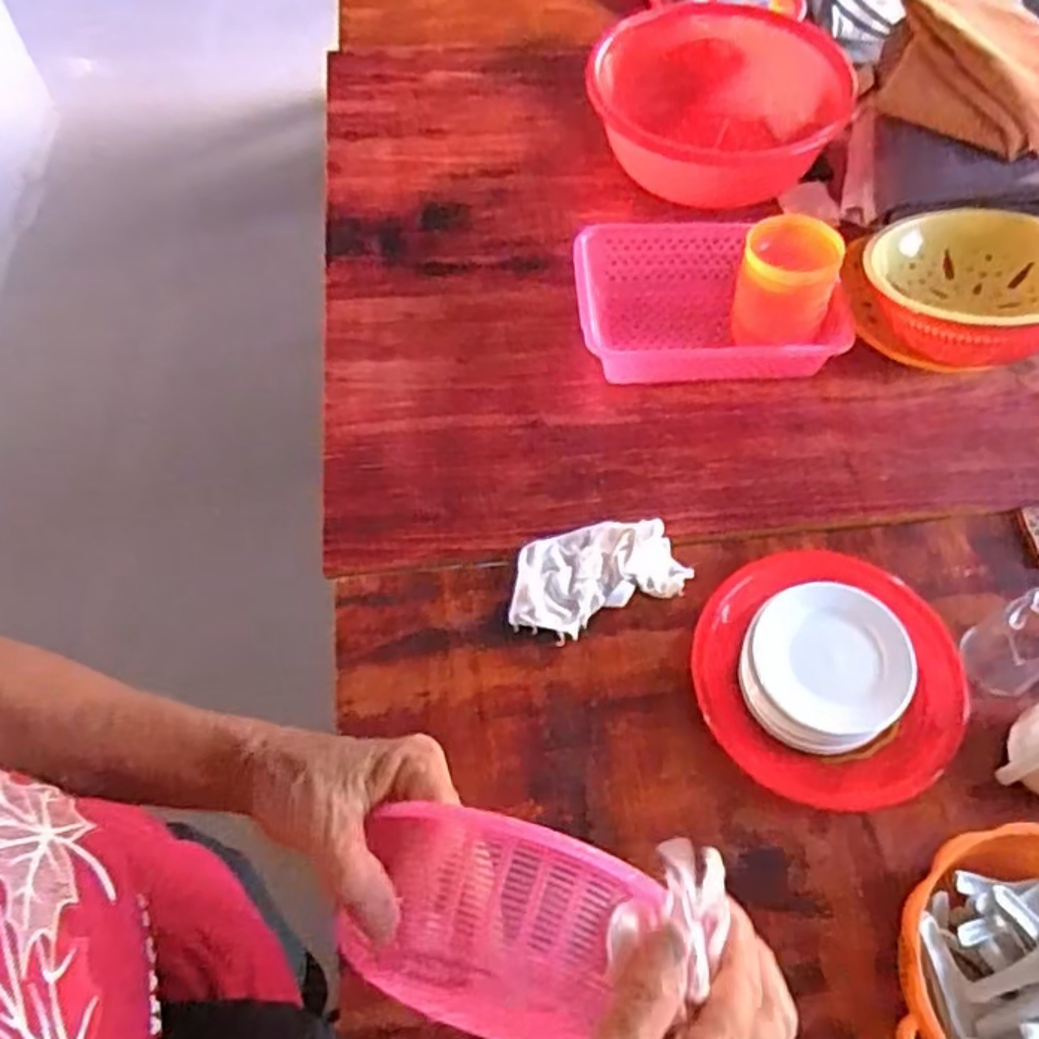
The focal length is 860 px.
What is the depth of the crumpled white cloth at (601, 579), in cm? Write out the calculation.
Edges: (507, 610), (671, 542)
True span: about 17.9 cm
Span in the image = sqrt((671 - 507)^2 + (610 - 542)^2) = 178 px
Depth = focal length * true span / span in the image = 860 * 17.9 / 178 = 86.5 cm
